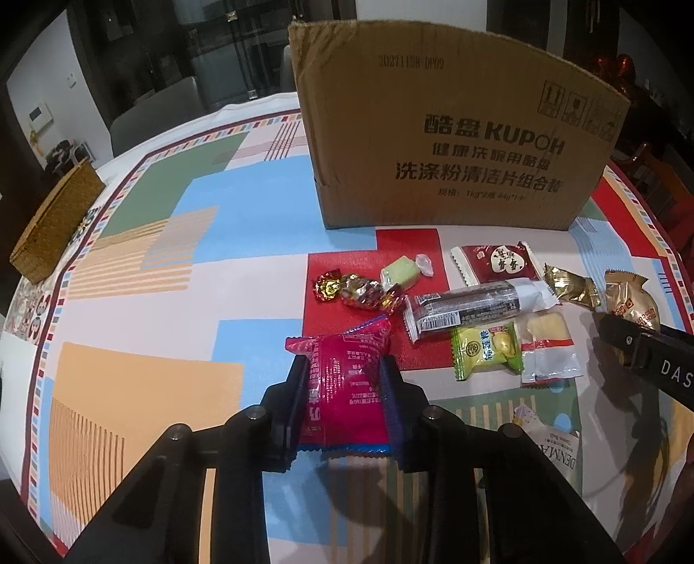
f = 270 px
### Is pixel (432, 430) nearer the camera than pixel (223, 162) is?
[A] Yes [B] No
A

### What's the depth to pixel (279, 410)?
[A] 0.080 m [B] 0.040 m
A

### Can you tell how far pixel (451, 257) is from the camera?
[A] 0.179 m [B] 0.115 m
A

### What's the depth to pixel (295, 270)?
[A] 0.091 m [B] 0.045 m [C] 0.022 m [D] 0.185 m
D

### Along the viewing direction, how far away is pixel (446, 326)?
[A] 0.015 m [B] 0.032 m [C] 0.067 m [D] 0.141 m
D

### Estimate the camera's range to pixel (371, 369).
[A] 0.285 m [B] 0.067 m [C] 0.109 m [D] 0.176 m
C

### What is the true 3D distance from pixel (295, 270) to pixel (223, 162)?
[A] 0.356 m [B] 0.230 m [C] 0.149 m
B

